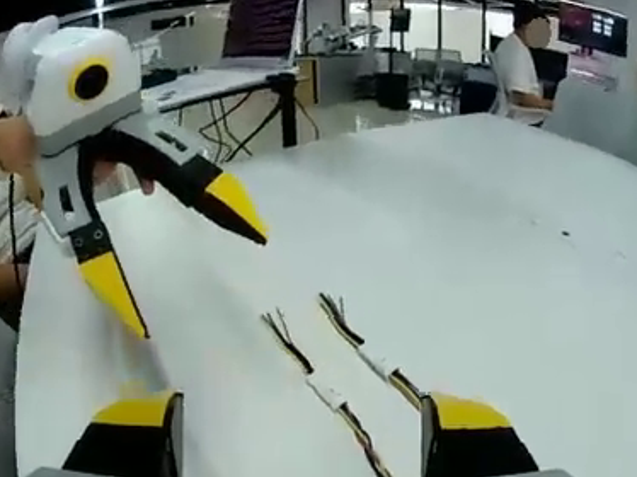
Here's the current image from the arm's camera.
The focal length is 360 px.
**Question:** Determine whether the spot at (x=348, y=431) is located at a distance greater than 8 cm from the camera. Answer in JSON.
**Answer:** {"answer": true}

